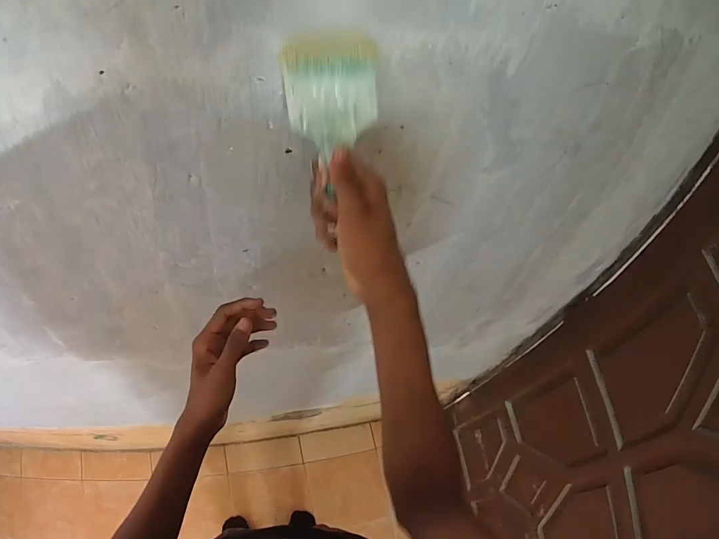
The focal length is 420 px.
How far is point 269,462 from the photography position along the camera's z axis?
4.727 feet

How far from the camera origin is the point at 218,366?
38.8cm

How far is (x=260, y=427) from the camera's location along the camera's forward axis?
50.61 inches

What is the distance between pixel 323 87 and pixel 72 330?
51.1cm

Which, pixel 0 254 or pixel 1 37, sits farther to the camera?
pixel 0 254

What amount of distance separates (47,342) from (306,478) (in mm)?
1205

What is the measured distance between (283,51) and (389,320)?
0.750 ft

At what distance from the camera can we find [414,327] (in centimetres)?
35.3

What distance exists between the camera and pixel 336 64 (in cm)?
27.9

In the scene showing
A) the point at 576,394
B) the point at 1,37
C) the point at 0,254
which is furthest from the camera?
the point at 576,394

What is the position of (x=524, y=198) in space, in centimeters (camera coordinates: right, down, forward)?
(23.1, -9.3, 53.2)

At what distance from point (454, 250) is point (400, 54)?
0.34 meters

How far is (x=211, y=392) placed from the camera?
1.259ft

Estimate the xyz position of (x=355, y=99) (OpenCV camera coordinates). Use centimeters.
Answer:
(0.1, -12.9, 29.9)

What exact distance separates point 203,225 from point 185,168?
87 mm

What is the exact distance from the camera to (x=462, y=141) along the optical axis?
1.329 feet

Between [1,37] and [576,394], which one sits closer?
[1,37]

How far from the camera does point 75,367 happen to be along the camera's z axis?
599 millimetres

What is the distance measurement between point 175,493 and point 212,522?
1.18 meters

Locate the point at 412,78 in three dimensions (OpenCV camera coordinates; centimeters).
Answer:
(5.2, -15.9, 32.4)

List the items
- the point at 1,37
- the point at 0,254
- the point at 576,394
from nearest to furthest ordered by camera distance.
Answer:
the point at 1,37 → the point at 0,254 → the point at 576,394

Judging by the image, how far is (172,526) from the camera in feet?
1.22
